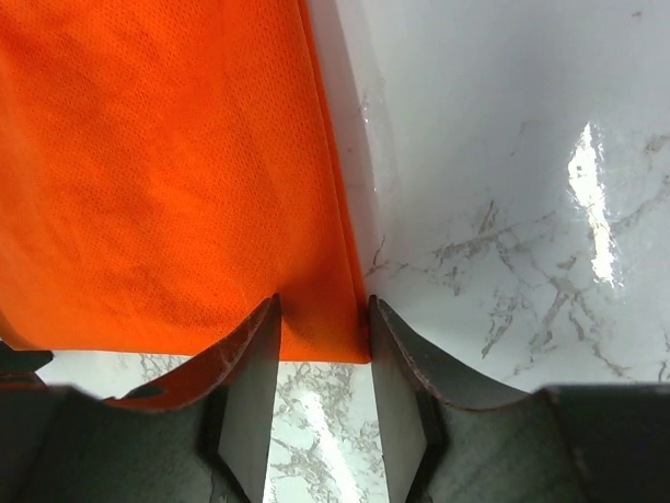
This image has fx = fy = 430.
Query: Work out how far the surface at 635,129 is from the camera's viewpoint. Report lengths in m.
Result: 0.104 m
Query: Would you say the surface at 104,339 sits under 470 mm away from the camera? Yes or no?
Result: yes
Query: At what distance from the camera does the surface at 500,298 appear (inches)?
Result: 5.2 in
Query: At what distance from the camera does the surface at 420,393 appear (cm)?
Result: 7.1 cm
